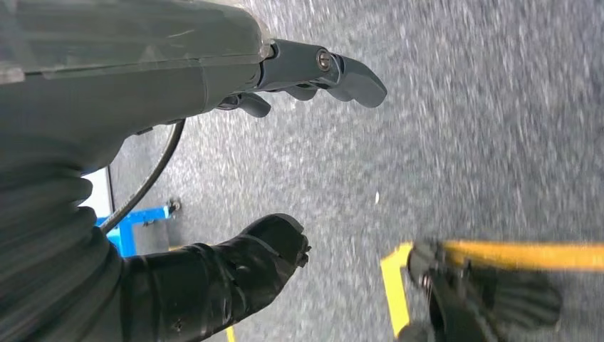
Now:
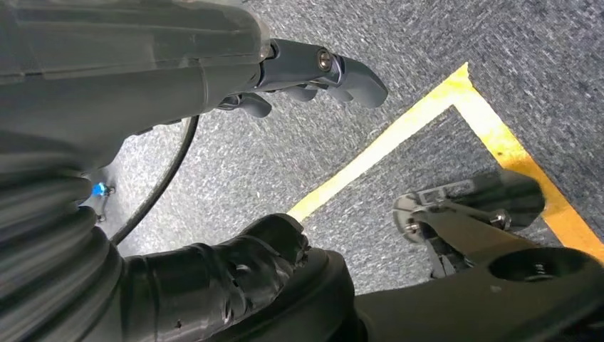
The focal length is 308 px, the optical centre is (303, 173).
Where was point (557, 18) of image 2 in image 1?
out of view
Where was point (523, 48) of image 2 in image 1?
out of view
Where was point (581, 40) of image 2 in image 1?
out of view
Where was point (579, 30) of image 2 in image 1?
out of view
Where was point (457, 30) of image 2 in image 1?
out of view
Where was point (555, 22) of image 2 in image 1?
out of view
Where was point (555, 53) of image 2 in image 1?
out of view
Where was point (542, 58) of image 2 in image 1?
out of view
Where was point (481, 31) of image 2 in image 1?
out of view
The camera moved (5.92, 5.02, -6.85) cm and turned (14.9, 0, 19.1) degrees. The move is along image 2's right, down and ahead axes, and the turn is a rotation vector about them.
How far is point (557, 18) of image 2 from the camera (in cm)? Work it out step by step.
In image 1: out of view, so can't triangulate
Depth by eye ≈ 18.1 cm
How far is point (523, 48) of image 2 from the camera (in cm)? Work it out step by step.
In image 1: out of view, so can't triangulate
Depth by eye ≈ 19.5 cm
